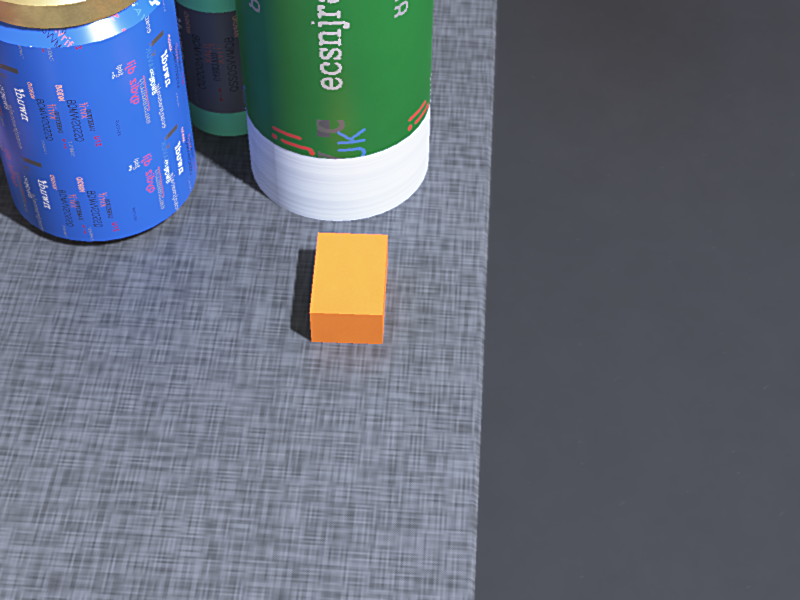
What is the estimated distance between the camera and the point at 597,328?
150.9 centimetres

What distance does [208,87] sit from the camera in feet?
2.261

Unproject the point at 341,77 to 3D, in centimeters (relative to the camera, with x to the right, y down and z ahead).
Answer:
(-2.5, -9.6, 60.7)

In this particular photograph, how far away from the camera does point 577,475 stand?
138.3 centimetres

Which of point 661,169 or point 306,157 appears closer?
point 306,157

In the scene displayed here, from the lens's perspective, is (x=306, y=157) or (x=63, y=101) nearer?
(x=63, y=101)

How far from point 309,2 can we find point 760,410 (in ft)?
3.209

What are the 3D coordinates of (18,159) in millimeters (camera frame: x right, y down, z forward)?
(-169, -62, 628)

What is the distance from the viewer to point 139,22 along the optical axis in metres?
0.582

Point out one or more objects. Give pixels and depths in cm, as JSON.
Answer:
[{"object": "block", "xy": [349, 288], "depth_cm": 61.8}]

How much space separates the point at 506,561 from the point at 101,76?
0.837 meters

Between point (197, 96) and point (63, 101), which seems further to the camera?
point (197, 96)

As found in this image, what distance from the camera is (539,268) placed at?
61.64 inches

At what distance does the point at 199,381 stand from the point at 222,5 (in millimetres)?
176

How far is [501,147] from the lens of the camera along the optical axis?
1.696 metres

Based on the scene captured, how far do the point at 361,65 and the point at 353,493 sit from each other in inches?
7.15

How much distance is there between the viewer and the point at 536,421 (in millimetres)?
1427

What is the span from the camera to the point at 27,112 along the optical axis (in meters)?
0.599
